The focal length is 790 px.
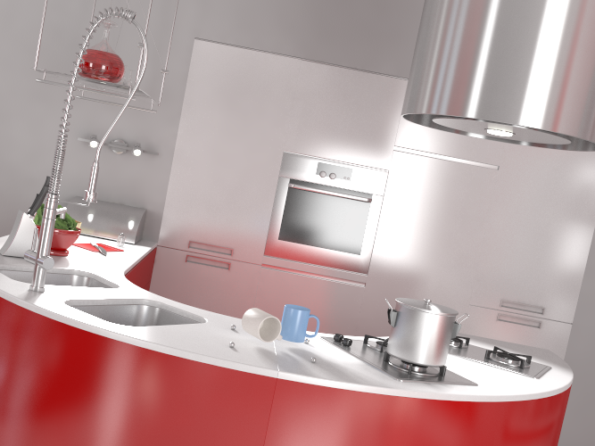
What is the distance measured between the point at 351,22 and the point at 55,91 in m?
1.67

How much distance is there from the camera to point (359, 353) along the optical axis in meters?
2.48

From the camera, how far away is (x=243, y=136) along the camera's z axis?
4408 millimetres

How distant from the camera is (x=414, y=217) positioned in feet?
14.8

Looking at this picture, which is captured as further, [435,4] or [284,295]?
[284,295]

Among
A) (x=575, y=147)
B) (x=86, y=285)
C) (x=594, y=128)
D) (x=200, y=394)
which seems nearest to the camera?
(x=200, y=394)

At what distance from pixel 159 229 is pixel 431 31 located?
234 centimetres

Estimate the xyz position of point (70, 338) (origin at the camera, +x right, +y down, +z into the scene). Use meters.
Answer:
(-0.64, 0.32, 2.18)

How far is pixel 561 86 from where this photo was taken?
2320mm

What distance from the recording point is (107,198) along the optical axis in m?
4.38

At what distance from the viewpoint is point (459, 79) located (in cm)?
238

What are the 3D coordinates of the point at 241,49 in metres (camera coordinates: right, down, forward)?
(-0.31, -0.96, 4.37)

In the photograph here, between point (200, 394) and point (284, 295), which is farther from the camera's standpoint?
point (284, 295)

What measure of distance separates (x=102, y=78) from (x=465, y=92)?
65.7 inches

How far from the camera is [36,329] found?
2.24m

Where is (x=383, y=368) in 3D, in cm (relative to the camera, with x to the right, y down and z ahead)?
(25, 43, 233)

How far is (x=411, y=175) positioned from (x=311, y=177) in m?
0.56

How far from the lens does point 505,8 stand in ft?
7.64

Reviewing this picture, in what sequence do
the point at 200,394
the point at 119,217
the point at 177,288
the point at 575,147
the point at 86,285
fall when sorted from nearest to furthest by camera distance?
the point at 200,394, the point at 575,147, the point at 86,285, the point at 119,217, the point at 177,288

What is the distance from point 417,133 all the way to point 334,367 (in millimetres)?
2465

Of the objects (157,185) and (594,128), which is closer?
(594,128)

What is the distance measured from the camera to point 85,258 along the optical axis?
3.32 metres

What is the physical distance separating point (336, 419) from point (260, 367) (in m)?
0.25
